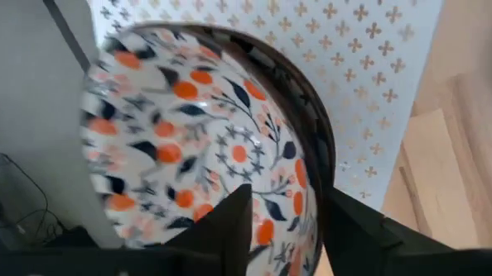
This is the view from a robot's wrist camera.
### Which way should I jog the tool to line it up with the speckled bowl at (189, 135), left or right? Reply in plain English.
The side of the gripper that the speckled bowl at (189, 135) is on is the left.

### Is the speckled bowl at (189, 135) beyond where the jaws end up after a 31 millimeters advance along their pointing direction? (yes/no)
yes

